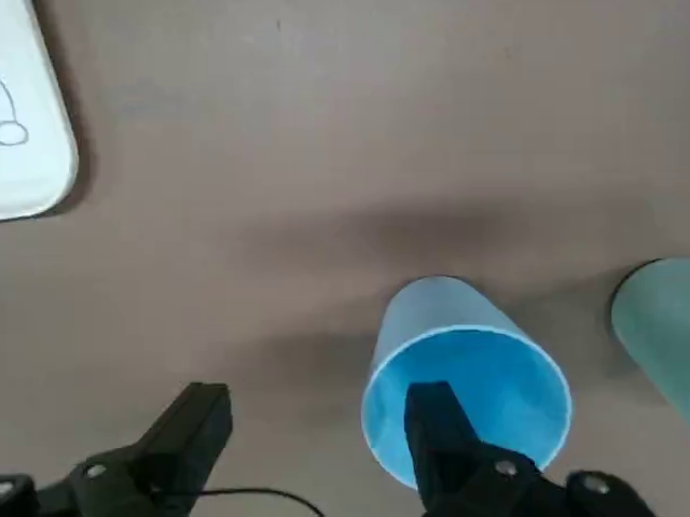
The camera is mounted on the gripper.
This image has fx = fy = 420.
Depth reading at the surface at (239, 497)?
Somewhere near 27.8cm.

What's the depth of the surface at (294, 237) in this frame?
The depth is 22.4cm.

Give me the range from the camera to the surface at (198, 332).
24.3cm, roughly.

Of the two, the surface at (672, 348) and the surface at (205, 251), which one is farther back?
The surface at (205, 251) is the farther one.

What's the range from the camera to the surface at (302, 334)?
Looks like 24.1cm.

